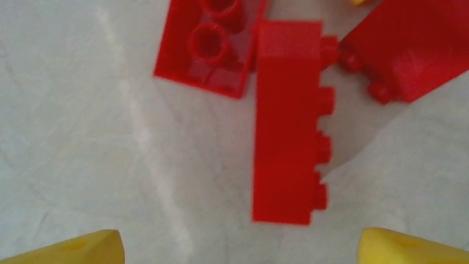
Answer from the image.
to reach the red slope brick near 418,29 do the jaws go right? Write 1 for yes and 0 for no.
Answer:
1
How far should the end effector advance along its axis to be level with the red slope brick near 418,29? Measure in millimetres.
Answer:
25 mm.
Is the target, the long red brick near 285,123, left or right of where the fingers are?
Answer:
Right.
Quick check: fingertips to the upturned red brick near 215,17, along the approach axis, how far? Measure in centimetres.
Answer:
4.0 cm.
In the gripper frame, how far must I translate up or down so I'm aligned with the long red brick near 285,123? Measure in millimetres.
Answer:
33 mm up.
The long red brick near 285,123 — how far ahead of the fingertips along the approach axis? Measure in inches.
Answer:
0.7 in.
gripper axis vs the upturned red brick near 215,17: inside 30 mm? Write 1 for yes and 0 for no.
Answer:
0
